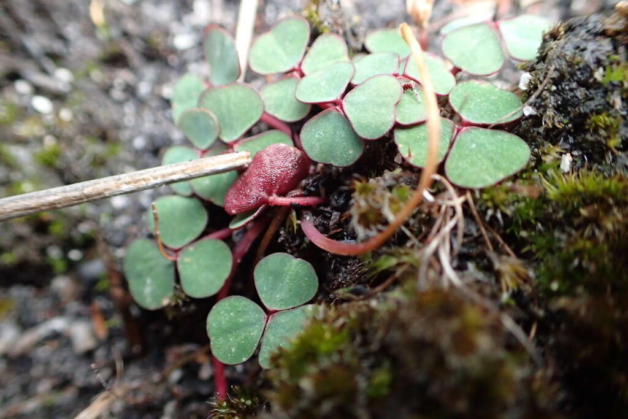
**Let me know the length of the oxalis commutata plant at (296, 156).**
2.2 inches

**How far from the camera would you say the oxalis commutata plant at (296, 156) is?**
2.3 inches

